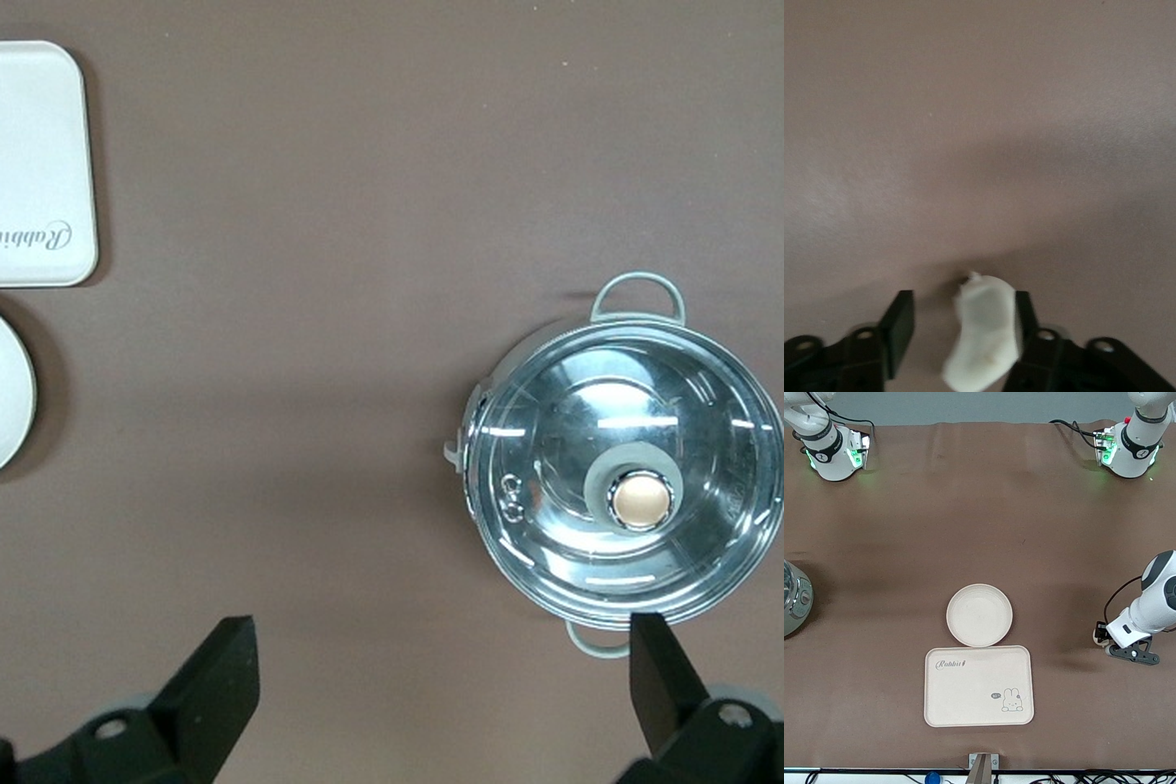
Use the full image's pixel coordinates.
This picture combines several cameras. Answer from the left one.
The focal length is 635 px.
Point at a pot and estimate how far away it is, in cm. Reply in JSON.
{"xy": [628, 490], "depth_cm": 43.2}
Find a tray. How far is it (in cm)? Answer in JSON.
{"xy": [17, 165], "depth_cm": 58.9}
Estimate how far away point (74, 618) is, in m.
0.647
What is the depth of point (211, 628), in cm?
64.2
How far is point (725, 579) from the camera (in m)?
0.499
